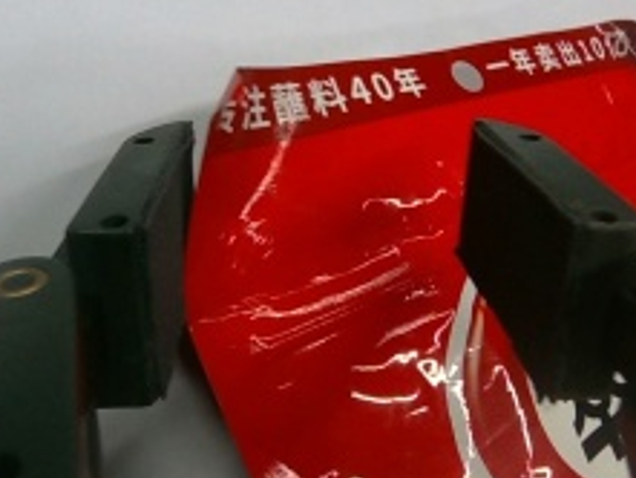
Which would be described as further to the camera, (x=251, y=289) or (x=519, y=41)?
(x=519, y=41)

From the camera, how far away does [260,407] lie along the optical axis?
0.093 meters

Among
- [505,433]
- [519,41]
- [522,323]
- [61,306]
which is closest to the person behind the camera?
[61,306]

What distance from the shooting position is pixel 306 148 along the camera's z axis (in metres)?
0.108

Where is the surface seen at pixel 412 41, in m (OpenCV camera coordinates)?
(0.024, -0.051, 0.160)

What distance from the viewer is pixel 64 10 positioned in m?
0.120

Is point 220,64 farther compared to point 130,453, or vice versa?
point 220,64

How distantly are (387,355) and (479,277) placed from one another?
2.1 centimetres

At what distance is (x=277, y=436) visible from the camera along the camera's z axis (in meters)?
0.093

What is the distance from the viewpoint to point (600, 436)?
0.391 feet

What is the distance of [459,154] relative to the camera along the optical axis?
12.6 cm

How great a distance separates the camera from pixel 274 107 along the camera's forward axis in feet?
0.353

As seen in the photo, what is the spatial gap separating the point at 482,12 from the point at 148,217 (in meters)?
0.140

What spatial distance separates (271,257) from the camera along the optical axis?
0.101m

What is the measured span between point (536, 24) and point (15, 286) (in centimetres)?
17.0

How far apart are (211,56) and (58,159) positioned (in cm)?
4.1

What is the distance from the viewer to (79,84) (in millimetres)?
114

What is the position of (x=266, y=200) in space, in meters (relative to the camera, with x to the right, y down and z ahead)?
(-0.009, -0.006, 0.102)

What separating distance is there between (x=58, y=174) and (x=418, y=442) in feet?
0.243

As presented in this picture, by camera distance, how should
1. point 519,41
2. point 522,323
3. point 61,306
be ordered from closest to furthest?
point 61,306 → point 522,323 → point 519,41

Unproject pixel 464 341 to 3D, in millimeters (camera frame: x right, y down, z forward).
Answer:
(26, 18, 113)

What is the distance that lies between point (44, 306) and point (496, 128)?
6.9 cm

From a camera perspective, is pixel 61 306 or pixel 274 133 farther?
pixel 274 133
